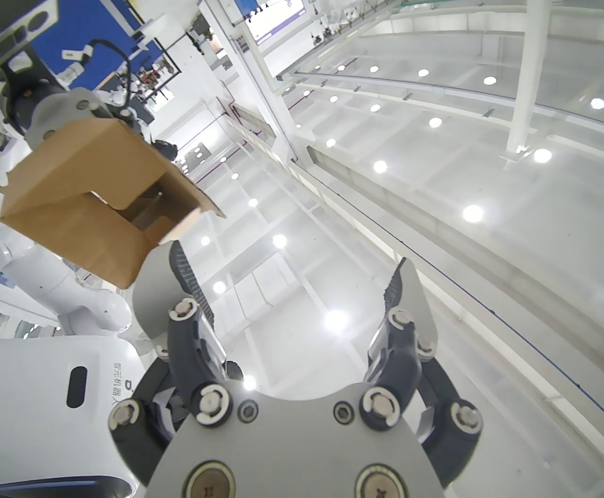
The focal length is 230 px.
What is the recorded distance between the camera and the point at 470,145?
3.653 m

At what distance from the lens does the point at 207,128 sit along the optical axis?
7.108m

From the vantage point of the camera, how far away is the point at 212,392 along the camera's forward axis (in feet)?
0.199

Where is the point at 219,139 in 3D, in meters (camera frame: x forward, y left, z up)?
(7.490, 2.530, 3.913)

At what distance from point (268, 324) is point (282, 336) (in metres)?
0.463

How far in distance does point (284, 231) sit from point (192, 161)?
422.0 centimetres

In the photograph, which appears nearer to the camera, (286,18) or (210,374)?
(210,374)

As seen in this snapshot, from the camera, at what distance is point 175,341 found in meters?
0.073

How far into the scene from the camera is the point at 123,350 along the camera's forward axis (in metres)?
0.441

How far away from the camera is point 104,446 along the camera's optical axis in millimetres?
312

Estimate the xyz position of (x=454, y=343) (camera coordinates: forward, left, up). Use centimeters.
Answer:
(313.8, -229.3, -125.7)

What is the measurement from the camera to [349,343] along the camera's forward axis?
4.000 m

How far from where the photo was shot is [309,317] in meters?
4.540

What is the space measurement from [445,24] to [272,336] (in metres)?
7.746

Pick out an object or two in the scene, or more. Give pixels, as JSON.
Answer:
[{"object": "carton", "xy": [80, 175]}]

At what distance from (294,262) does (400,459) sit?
5.450m

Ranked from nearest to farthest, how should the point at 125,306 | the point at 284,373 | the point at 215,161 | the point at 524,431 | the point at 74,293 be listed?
the point at 74,293, the point at 125,306, the point at 524,431, the point at 284,373, the point at 215,161

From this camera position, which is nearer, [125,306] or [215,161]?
[125,306]
